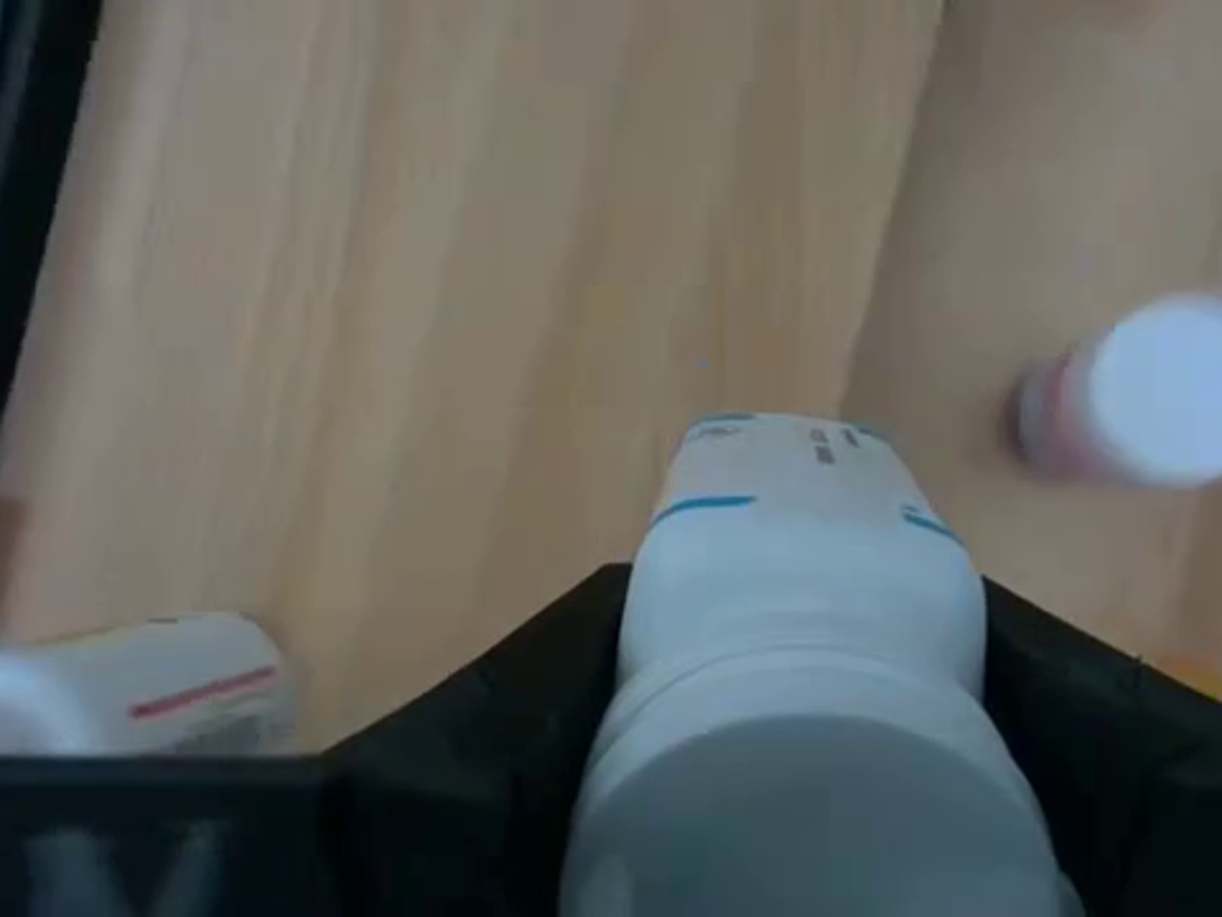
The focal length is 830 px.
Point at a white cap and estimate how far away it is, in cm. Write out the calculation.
Position in the image: (1185, 368)
Edge pixels: (1183, 294), (1183, 485)
Apparent size = 485 - 294 = 191 px
Physical size ≈ 4.0 cm
Distance from the camera = focal length · physical size / apparent size = 830 · 4.0 / 191 = 17.4 cm
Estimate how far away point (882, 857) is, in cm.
6.1
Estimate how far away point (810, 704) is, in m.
0.060
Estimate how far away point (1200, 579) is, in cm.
24.0
